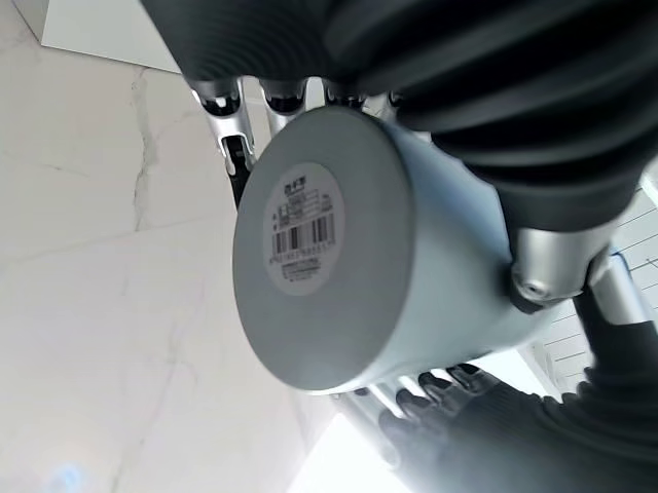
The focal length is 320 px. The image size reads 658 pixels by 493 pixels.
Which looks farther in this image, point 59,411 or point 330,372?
point 59,411

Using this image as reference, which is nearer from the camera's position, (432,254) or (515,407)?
(432,254)

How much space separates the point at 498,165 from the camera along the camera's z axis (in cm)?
6.2

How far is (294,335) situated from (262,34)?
7.0 centimetres

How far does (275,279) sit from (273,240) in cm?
1.2

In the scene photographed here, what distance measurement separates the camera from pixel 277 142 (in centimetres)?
10.4

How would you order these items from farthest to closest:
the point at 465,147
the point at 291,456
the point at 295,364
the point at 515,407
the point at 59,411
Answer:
the point at 291,456
the point at 59,411
the point at 515,407
the point at 295,364
the point at 465,147

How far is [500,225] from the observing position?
9.5 cm

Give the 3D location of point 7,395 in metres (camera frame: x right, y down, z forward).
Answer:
(-0.558, 0.224, 0.533)

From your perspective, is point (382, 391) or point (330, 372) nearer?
point (330, 372)

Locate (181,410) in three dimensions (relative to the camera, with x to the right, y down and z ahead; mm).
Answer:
(-342, 324, 710)

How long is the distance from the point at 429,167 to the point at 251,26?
48mm

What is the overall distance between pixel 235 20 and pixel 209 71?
0.02m

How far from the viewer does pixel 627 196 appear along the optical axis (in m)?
0.06

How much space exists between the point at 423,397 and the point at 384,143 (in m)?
0.11

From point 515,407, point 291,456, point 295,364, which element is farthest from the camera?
point 291,456

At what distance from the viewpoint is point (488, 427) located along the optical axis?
123mm

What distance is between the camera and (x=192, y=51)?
2.82 inches

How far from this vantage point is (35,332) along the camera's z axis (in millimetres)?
601

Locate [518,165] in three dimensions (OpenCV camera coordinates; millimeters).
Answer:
(34, -18, 59)

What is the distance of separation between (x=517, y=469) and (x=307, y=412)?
3.021 ft

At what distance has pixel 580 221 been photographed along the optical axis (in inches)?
2.68

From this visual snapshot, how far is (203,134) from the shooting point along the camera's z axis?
47.58 inches
